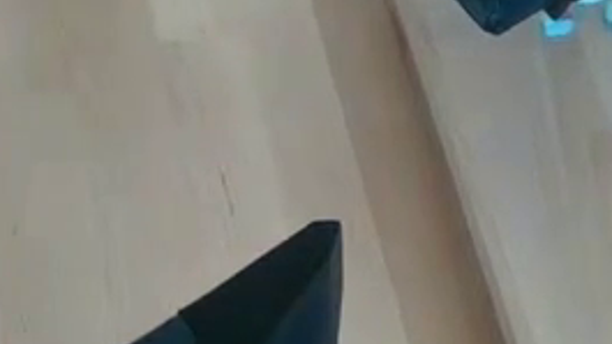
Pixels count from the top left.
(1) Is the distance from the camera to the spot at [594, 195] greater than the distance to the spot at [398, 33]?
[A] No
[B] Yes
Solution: [A]
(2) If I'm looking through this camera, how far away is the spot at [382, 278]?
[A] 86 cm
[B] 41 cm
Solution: [B]
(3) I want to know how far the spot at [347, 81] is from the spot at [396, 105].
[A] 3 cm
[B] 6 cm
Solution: [A]
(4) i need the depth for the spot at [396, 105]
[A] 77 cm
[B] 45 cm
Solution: [B]
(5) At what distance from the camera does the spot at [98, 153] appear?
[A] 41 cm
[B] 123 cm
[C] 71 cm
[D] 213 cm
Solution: [A]
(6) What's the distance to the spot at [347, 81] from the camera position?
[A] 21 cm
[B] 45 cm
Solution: [B]
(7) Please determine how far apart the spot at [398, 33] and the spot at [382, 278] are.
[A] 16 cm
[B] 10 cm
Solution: [A]
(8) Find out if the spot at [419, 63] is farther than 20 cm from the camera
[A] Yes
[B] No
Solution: [A]
